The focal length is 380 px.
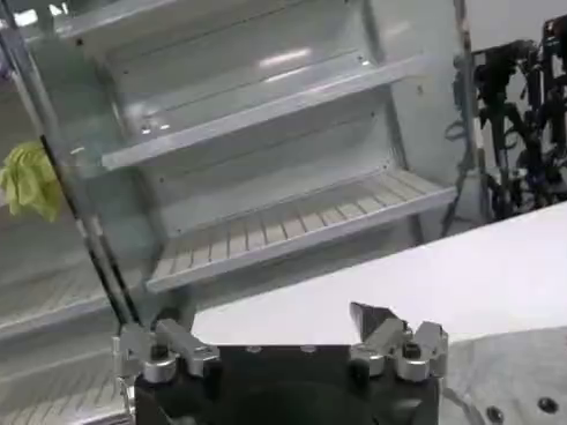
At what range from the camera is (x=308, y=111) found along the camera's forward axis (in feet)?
4.29

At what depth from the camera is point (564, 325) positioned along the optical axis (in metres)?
0.45

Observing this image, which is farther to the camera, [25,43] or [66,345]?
[66,345]

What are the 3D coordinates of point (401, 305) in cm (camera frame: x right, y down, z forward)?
(16.7, 13.3, 56.1)

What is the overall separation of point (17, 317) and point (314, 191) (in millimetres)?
1048

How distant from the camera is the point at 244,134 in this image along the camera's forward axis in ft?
4.28

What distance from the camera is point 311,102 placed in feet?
3.22

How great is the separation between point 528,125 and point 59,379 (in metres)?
1.72

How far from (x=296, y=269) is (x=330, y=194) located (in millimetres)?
322

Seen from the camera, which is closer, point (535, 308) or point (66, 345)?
point (535, 308)

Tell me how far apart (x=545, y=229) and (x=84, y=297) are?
1.10 m

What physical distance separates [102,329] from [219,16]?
1.16 m

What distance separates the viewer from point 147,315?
101.2 cm

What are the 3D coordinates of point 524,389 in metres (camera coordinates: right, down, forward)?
(0.231, 0.171, 0.387)

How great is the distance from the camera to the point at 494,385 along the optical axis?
0.40 meters

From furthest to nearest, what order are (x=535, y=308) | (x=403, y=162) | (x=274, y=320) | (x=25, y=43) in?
(x=403, y=162) > (x=25, y=43) > (x=274, y=320) > (x=535, y=308)

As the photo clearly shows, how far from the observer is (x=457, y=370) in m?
0.43

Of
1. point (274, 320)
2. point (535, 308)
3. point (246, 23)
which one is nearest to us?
point (535, 308)

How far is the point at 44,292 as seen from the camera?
3.879 ft

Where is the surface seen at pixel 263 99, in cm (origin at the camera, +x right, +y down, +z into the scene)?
(-6.8, -37.3, 126.2)

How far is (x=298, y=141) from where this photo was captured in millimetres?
1338

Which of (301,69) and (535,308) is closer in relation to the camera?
(535,308)

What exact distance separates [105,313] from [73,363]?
9.68 inches
